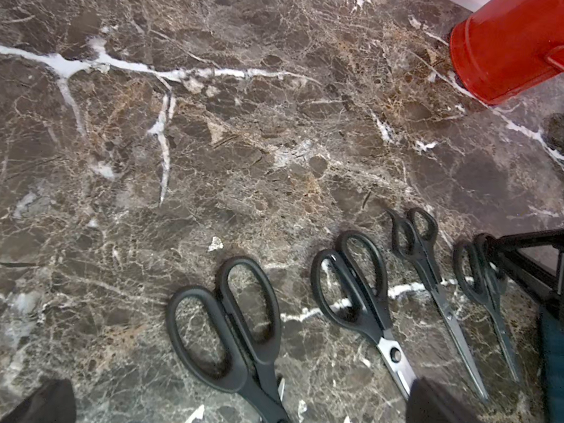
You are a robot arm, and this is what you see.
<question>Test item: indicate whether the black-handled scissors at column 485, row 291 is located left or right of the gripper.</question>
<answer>right</answer>
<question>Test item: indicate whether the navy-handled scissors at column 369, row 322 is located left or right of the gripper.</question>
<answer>right</answer>
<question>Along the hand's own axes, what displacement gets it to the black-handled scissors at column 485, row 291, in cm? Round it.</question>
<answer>21 right, 12 down, 18 forward</answer>
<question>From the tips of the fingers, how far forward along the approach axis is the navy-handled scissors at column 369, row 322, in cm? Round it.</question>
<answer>13</answer>
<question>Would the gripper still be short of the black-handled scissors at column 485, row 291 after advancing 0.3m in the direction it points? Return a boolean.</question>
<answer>false</answer>
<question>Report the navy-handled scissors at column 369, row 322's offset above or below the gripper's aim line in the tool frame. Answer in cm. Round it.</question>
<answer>10 down</answer>
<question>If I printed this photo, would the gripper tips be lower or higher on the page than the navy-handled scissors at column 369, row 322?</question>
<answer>lower</answer>
